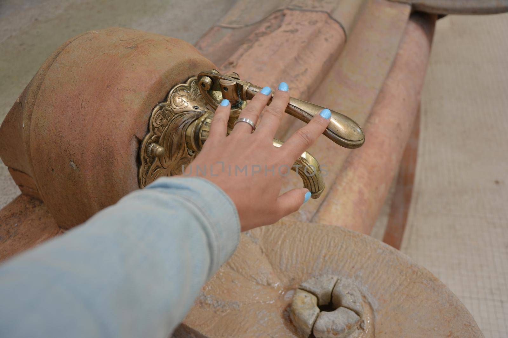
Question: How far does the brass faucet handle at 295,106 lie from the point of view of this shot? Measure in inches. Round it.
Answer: Approximately 19in.

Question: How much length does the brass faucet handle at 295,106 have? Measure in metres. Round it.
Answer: Approximately 0.16m.

